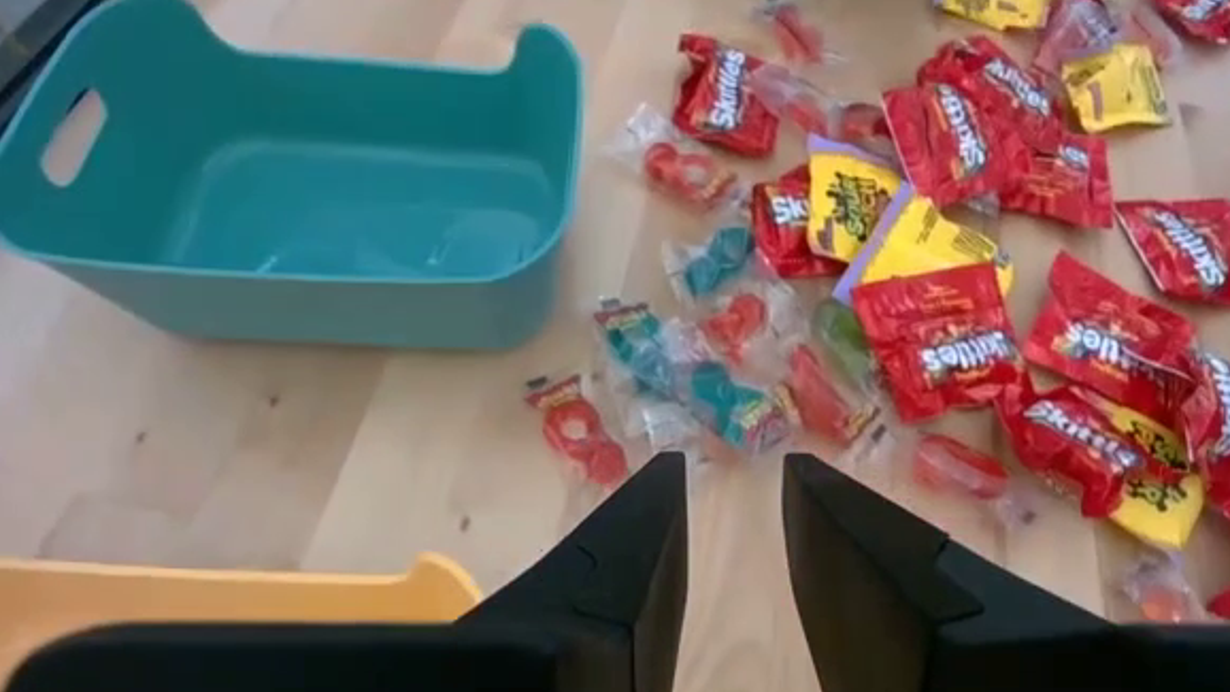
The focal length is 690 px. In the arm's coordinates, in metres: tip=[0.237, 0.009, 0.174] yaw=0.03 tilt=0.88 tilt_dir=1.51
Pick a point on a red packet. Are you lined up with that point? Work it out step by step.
Red packet: at (1186, 235)
Where the gripper would land if lowered straight down: (658, 644)
Gap right in the picture ≈ 0.294 m
Gap up in the picture ≈ 0.218 m
Picture right, in the arm's axes = (cos(yaw), sin(yaw)) = (cos(0.03), sin(0.03)) = (1.000, 0.030)
Picture up, in the arm's axes = (-sin(yaw), cos(yaw)) = (-0.030, 1.000)
Move = gap right × picture right + gap up × picture up = 0.294 × (1.000, 0.030) + 0.218 × (-0.030, 1.000) = (0.287, 0.227) m
Target = tip + move = (0.237, 0.009) + (0.287, 0.227) = (0.524, 0.236) m
Distance to move = √(0.287² + 0.227²) = 0.366 m
Lined up (within 0.02 m)? 0.366 ≥ 0.02, so no
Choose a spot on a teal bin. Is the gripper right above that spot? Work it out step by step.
Teal bin: at (318, 199)
Where the gripper would land if lowered straight down: (658, 644)
Gap right in the picture ≈ -0.176 m
Gap up in the picture ≈ 0.204 m
Picture right, in the arm's axes = (cos(yaw), sin(yaw)) = (cos(0.03), sin(0.03)) = (1.000, 0.030)
Picture up, in the arm's axes = (-sin(yaw), cos(yaw)) = (-0.030, 1.000)
Move = gap right × picture right + gap up × picture up = -0.176 × (1.000, 0.030) + 0.204 × (-0.030, 1.000) = (-0.182, 0.199) m
Target = tip + move = (0.237, 0.009) + (-0.182, 0.199) = (0.055, 0.208) m
Distance to move = √((-0.182)² + 0.199²) = 0.270 m
Lined up (within 0.02 m)? 0.270 ≥ 0.02, so no
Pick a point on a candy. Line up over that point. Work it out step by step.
Candy: at (931, 314)
Where the gripper would land if lowered straight down: (658, 644)
Gap right in the picture ≈ 0.128 m
Gap up in the picture ≈ 0.149 m
Picture right, in the arm's axes = (cos(yaw), sin(yaw)) = (cos(0.03), sin(0.03)) = (1.000, 0.030)
Picture up, in the arm's axes = (-sin(yaw), cos(yaw)) = (-0.030, 1.000)
Move = gap right × picture right + gap up × picture up = 0.128 × (1.000, 0.030) + 0.149 × (-0.030, 1.000) = (0.124, 0.153) m
Target = tip + move = (0.237, 0.009) + (0.124, 0.153) = (0.361, 0.162) m
Distance to move = √(0.124² + 0.153²) = 0.197 m
Lined up to begin with (within 0.02 m)? 0.197 ≥ 0.02, so no
